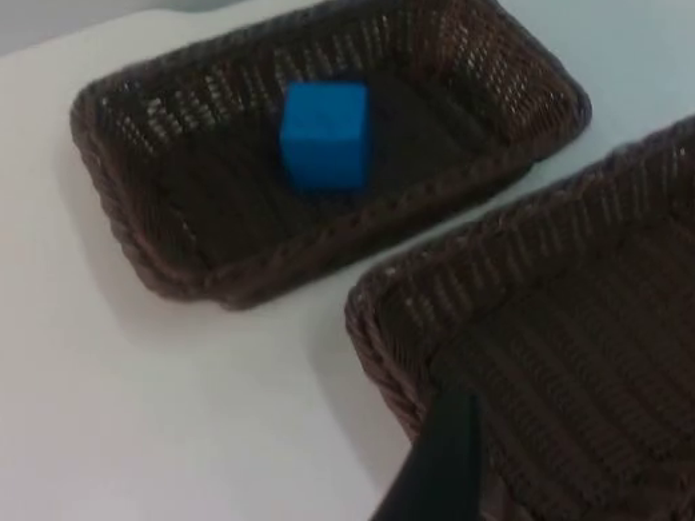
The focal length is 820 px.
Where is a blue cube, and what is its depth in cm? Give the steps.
Pixel: (324, 135)
Endpoints: (325, 82), (325, 193)
Size in the image = 193 − 82 = 111 px
Real size ≈ 7.1 cm
Depth = focal length × real size / size in the image = 820 × 7.1 / 111 = 52.5 cm
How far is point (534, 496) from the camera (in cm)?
41.8
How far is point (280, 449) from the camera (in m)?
0.445
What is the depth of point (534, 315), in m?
0.485
